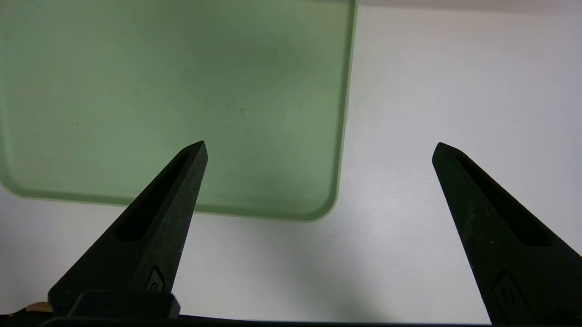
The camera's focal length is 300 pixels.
- the spot at pixel [508, 190] z-depth: 32cm
- camera-to-spot at pixel [195, 239] distance: 34cm
- range to the spot at pixel [424, 142]: 31cm
- Distance (the spot at pixel [424, 142], the spot at pixel [244, 101]): 20cm
- the spot at pixel [554, 188] depth: 32cm
- which nearer the spot at pixel [244, 101] or the spot at pixel [510, 297]: the spot at pixel [510, 297]
